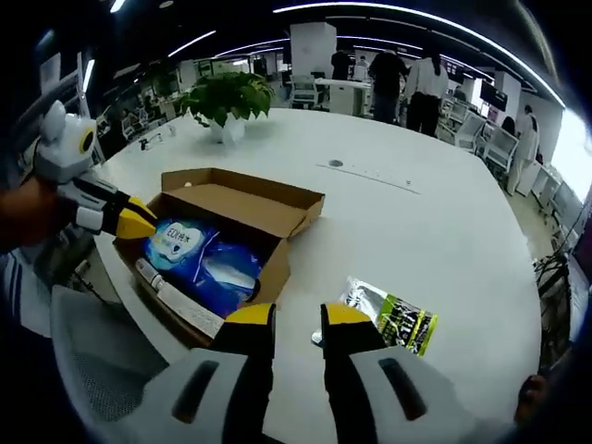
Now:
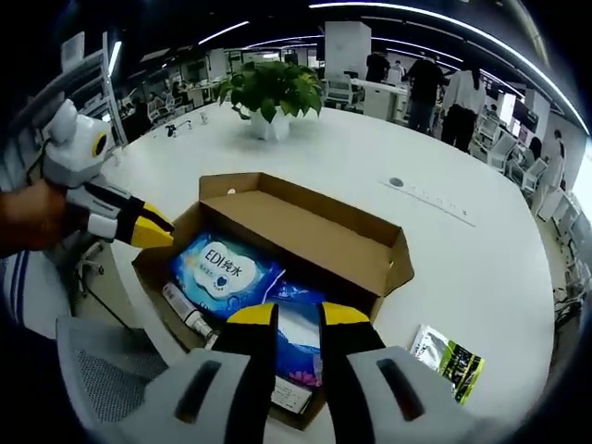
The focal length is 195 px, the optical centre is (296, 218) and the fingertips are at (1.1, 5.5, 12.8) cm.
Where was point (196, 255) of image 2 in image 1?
[161, 235]
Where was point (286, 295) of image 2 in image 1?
[219, 250]
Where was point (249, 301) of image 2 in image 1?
[193, 258]
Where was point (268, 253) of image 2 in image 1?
[209, 222]
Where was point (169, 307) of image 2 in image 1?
[140, 275]
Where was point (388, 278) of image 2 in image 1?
[297, 227]
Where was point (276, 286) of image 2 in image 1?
[212, 244]
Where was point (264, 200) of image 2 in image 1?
[213, 188]
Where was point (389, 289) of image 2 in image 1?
[294, 232]
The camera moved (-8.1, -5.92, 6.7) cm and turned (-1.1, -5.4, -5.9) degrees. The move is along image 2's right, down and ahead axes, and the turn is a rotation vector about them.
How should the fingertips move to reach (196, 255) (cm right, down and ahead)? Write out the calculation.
In image 1: (161, 235)
Lens distortion: too large to triangulate
Depth ~ 28.1 cm
Right of the camera ~ -16.1 cm
Down from the camera ~ 6.0 cm
Offset = (right, down, depth) - fingertips = (-16.1, 6.0, 28.1) - (1.1, 5.5, 12.8) = (-17.2, 0.5, 15.3) cm
Would the fingertips close on that exact spot? no
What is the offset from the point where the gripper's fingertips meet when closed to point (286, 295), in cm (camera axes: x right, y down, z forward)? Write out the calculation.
In image 1: (219, 250)
Lens distortion: small
Without the rotation = (219, 250) rotated by (1.1, 5.4, 5.9) degrees = (237, 238)
Parallax in y = 238 - 295 = -57 px
Pixels from centre = 238 - 218 = 20 px
Depth = (focal length * move down - pixels from centre * move ahead) / parallax = (195 * (-5.92) - 20 * 6.7) / (-57) = (-1154.4 - 134) / (-57) = -1288.4 / (-57) = 22.6 cm
Right of the camera ~ -1.3 cm
Down from the camera ~ 9.4 cm
Offset = (right, down, depth) - fingertips = (-1.3, 9.4, 22.6) - (1.1, 5.5, 12.8) = (-2.4, 3.9, 9.8) cm
Would the fingertips close on that exact spot? no
